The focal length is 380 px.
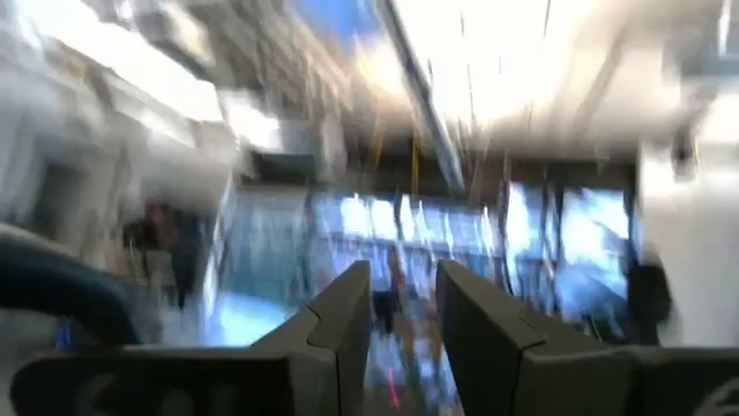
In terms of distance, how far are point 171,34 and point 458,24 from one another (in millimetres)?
2463

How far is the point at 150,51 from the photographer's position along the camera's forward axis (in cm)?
334.3

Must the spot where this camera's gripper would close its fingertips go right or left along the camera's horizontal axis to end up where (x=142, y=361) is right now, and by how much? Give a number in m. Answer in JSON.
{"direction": "left", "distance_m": 0.031}

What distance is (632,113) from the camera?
3727 millimetres

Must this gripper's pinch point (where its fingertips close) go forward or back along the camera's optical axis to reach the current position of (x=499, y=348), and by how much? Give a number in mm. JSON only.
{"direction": "back", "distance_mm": 44}

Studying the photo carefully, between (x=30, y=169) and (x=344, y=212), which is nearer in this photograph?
(x=30, y=169)

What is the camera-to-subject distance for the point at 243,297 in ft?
16.618

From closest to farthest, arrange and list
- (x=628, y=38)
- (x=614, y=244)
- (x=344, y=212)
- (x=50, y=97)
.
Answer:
(x=628, y=38)
(x=50, y=97)
(x=614, y=244)
(x=344, y=212)

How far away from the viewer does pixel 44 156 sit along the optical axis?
3208 mm

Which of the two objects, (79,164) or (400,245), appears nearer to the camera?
(79,164)

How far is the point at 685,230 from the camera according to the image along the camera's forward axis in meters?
4.013

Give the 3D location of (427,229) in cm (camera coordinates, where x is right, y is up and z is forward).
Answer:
(72.6, -23.1, 487.4)

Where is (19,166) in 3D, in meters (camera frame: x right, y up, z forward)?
(-2.897, 0.366, 3.037)

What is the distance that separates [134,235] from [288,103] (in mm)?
2218

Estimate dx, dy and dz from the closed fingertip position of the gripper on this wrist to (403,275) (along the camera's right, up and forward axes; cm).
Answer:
(39.0, -79.2, 464.0)

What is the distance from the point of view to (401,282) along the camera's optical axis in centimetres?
472.8

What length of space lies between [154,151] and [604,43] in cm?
446.6

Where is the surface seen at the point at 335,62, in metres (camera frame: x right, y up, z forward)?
(-0.380, 1.543, 3.876)

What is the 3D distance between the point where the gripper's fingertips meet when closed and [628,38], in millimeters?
3603

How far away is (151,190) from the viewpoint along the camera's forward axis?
13.330 ft

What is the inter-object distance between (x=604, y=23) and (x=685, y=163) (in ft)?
7.176

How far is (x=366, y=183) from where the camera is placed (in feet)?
17.430

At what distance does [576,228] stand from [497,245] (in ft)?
3.069

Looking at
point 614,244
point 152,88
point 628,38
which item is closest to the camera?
point 628,38

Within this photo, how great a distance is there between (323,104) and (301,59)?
2.521 ft

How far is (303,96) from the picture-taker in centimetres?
440.6

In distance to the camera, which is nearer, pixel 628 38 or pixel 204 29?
pixel 628 38
